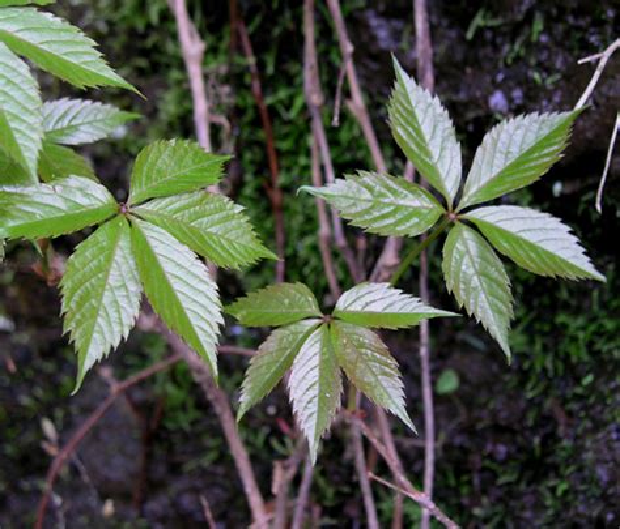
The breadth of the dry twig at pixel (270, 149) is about 0.4cm.
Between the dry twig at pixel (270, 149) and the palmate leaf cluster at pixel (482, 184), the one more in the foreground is the palmate leaf cluster.
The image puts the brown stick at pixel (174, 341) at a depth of 45.1cm.
